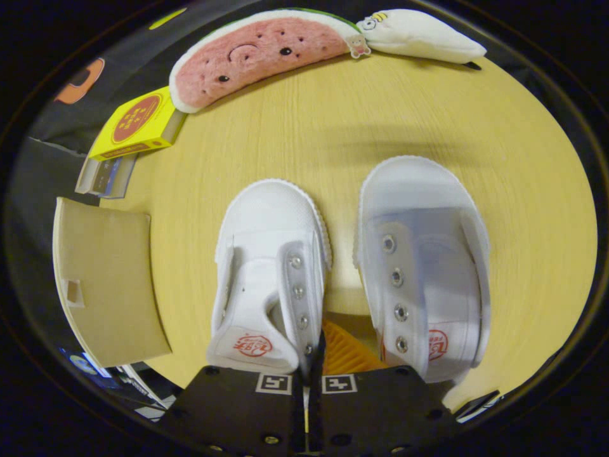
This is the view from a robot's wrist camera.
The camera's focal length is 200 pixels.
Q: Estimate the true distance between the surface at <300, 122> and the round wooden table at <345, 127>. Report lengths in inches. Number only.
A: 2.0
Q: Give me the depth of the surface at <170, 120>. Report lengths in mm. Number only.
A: 238
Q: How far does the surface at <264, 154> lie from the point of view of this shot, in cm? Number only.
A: 19.8
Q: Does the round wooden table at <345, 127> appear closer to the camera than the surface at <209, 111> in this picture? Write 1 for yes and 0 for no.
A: 1
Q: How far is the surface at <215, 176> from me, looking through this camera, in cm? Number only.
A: 21.6
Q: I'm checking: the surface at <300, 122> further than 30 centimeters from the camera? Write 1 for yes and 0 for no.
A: 0
